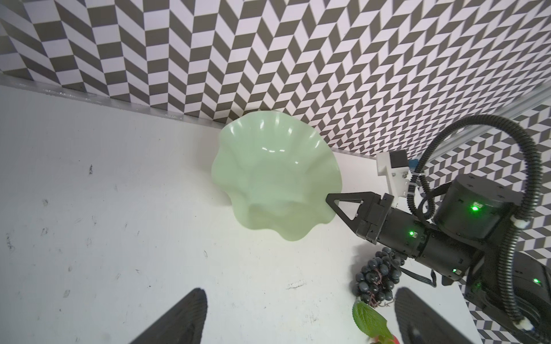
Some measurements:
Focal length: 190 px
From the camera, how far is the surface at <242, 83>? (Unit: meters)
0.323
Please report the distance between the lens and the surface at <69, 202>. (Unit: meters)
0.226
Is the surface at <202, 105> less than 0.8 m away from where the picture was taken? Write 1 for yes and 0 for no.
1
Which is nearer in depth, the surface at <495, 312> or the surface at <252, 223>?
surface at <495, 312>
If you stretched a string from the surface at <202, 105> straight to the surface at <252, 223>, how long would it be? (Unit: meters)
0.214
dist the surface at <242, 83> to the surface at <414, 48>? (Unit: meters)
0.301
camera to the surface at <414, 48> distance pls
(Unit: meters)
0.333
What is the distance between the camera and the surface at <414, 146>? (Unit: meters)
0.644
